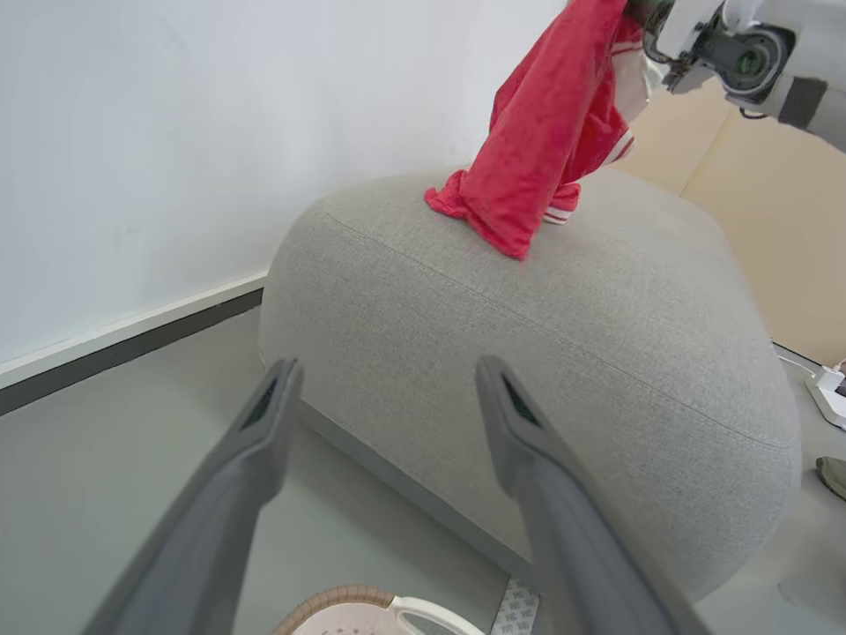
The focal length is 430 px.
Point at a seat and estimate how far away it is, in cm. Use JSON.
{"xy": [589, 352], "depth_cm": 38.0}
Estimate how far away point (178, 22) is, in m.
0.467
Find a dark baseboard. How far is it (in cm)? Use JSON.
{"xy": [34, 387], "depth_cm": 52.4}
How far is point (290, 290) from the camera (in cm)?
49.8
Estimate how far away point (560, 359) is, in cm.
38.6
